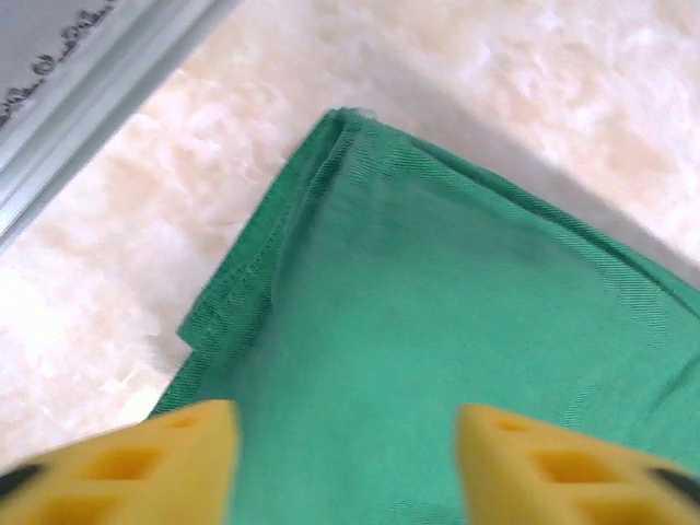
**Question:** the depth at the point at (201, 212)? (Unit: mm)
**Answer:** 228

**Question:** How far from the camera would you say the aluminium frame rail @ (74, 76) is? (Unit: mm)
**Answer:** 218

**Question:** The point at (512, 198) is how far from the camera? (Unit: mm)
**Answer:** 238

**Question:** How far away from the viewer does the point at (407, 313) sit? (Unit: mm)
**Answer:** 225

